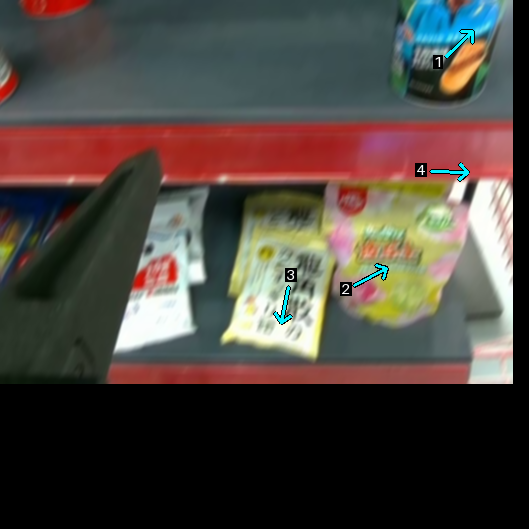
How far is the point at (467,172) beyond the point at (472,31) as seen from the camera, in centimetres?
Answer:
5.0 cm
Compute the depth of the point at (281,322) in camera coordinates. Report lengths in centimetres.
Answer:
66.6 cm
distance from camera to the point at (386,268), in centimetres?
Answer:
60.9 cm
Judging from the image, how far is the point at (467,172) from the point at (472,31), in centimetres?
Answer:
9.7 cm
